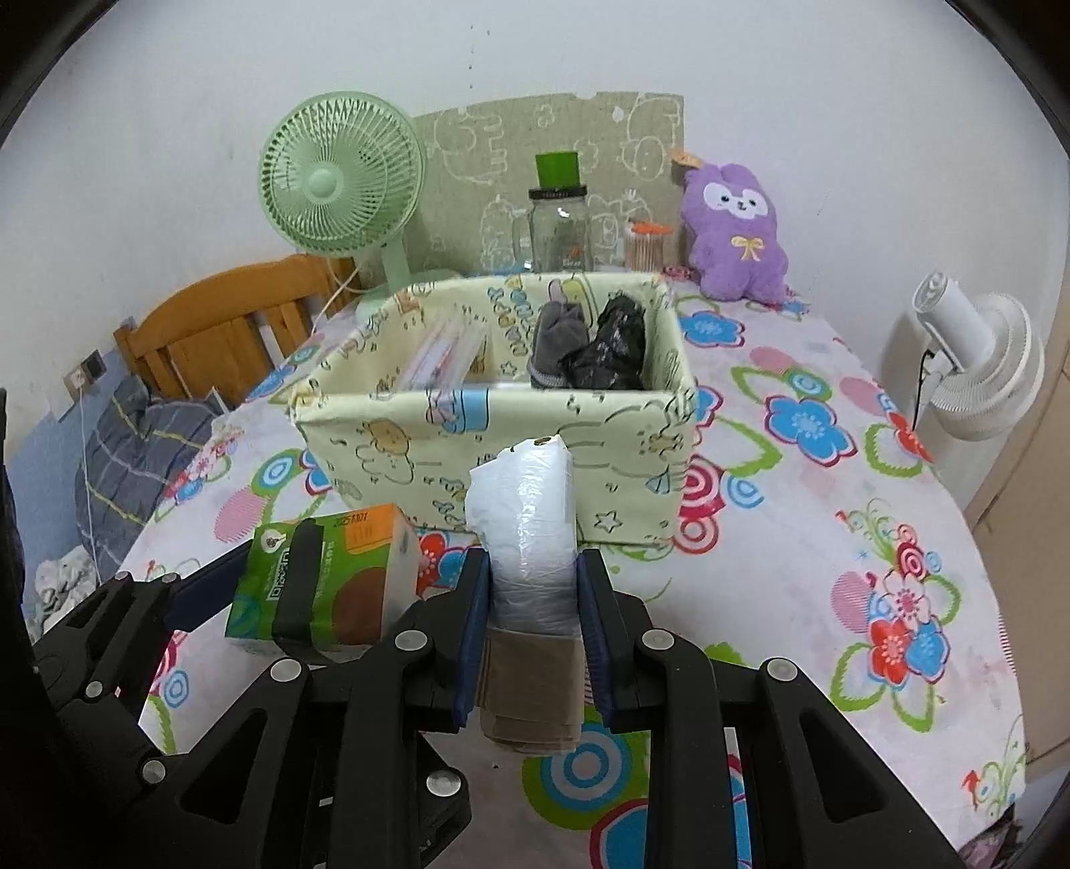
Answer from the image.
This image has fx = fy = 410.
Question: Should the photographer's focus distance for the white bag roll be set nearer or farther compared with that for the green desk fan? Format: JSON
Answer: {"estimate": "nearer"}

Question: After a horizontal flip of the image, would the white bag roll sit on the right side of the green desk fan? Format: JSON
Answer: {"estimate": "no"}

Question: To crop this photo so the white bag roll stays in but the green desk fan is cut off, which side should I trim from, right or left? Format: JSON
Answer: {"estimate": "left"}

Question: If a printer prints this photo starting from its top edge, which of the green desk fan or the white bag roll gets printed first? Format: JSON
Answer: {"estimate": "the green desk fan"}

